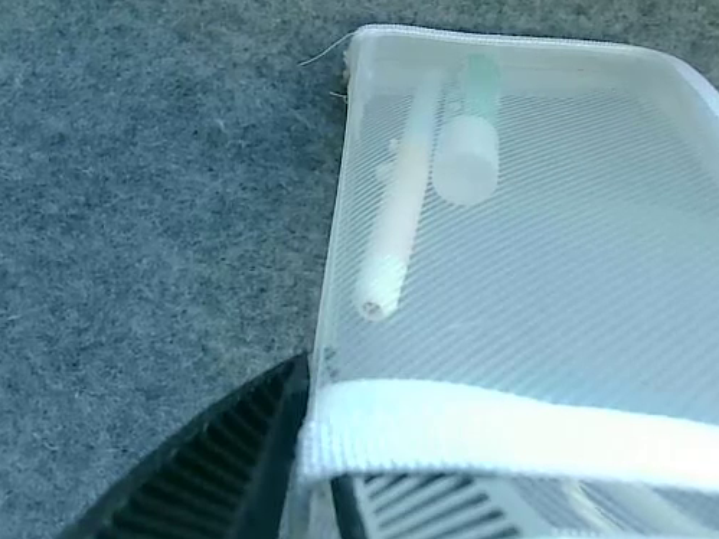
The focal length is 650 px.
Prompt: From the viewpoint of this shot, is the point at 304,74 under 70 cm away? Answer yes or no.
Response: Yes

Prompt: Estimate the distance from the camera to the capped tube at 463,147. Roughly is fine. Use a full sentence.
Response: The capped tube at 463,147 lies at roughly 26 cm from the camera.

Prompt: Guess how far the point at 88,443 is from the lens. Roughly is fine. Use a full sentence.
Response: The point at 88,443 lies at roughly 27 cm from the camera.

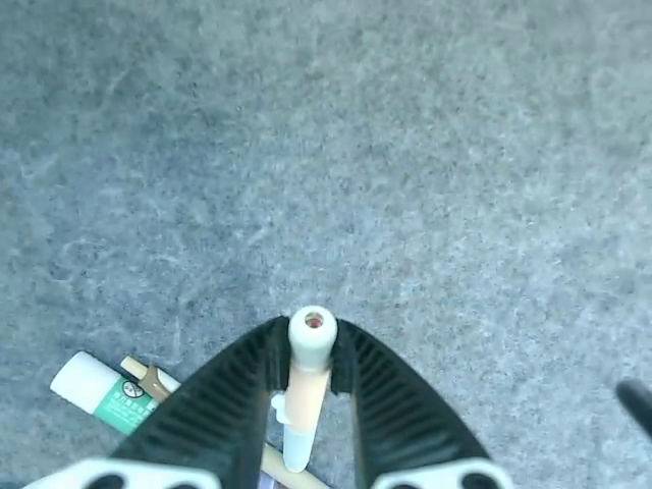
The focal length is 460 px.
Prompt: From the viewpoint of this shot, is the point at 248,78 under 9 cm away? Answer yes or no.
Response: No

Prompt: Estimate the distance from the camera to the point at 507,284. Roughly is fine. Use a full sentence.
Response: The point at 507,284 lies at roughly 19 cm from the camera.

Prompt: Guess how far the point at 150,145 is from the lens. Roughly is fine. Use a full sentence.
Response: The point at 150,145 lies at roughly 19 cm from the camera.

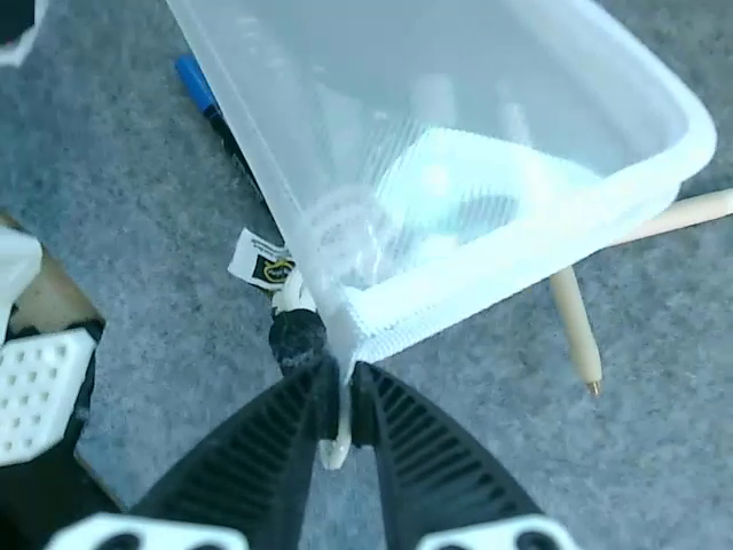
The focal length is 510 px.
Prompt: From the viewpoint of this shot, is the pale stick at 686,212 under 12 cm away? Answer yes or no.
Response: No

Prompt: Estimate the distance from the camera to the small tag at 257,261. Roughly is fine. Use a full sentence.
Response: The small tag at 257,261 lies at roughly 24 cm from the camera.

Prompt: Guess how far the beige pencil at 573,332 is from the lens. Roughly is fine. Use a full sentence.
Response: The beige pencil at 573,332 lies at roughly 22 cm from the camera.

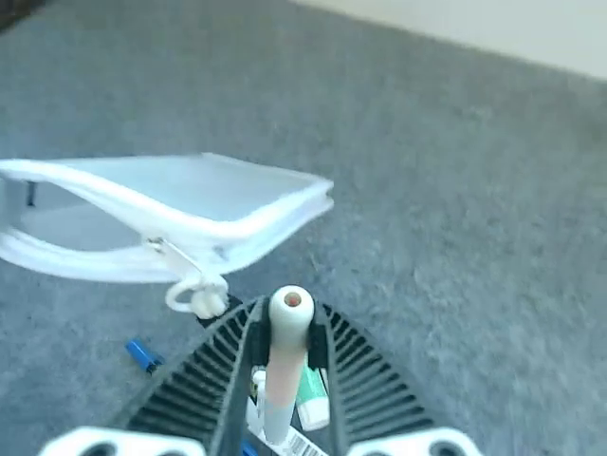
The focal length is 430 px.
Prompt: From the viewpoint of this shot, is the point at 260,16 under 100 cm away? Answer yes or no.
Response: Yes

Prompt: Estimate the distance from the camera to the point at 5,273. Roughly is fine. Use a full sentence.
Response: The point at 5,273 lies at roughly 35 cm from the camera.

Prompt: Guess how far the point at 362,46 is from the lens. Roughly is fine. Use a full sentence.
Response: The point at 362,46 lies at roughly 49 cm from the camera.

